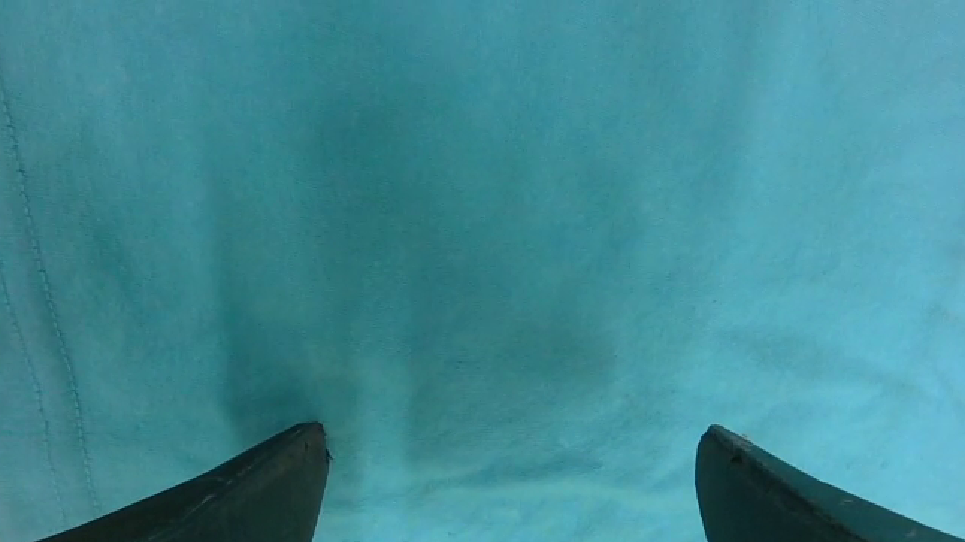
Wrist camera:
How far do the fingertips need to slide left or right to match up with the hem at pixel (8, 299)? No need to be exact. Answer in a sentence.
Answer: For the fingers to line up with the hem at pixel (8, 299), the hand should shift 9 centimetres left.
